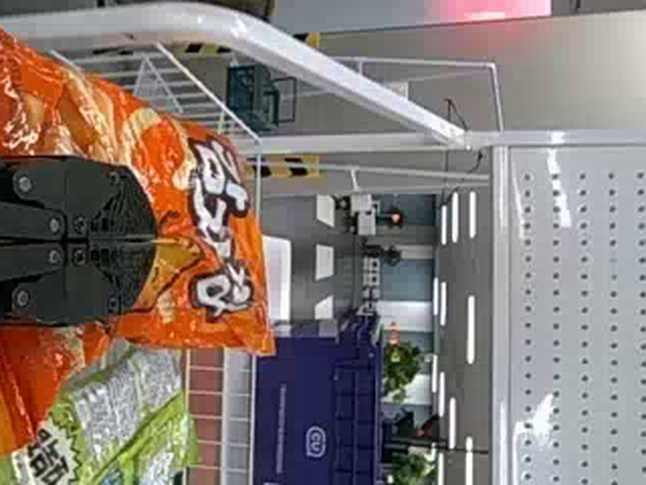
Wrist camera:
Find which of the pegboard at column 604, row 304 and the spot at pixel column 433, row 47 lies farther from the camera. The spot at pixel column 433, row 47.
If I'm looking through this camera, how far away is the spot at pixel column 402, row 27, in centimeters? About 214.7 cm.
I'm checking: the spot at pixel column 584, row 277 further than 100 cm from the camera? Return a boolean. False
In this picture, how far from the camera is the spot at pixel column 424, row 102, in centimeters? About 208.2 cm.
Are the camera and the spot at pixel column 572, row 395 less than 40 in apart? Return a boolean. True
